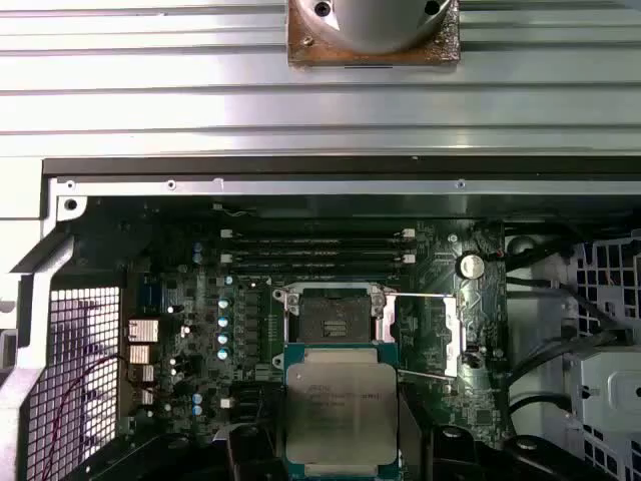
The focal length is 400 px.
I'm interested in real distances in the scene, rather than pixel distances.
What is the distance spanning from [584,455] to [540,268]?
0.16 metres

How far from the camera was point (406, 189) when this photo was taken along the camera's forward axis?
0.19 metres

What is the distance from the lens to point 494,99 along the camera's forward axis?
0.36 meters

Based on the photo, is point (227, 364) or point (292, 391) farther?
point (227, 364)

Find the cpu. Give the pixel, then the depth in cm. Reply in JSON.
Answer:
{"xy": [341, 406], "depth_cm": 15.0}

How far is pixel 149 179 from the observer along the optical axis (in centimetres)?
18.9

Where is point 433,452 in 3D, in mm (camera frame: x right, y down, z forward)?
(29, 52, 99)

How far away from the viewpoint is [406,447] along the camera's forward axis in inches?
5.27

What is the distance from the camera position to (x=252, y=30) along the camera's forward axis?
369mm

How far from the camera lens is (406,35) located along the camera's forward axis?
34.2 centimetres

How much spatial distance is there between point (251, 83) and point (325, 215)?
0.478 feet

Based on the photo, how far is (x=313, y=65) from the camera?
14.28 inches

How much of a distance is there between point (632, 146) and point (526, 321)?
183mm

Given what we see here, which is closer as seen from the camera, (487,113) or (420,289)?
(420,289)

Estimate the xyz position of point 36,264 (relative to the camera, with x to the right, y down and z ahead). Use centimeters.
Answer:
(-14.4, 1.0, 20.1)

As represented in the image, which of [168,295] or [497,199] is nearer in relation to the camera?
[497,199]

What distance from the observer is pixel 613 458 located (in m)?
0.29

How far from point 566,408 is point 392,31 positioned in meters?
0.35
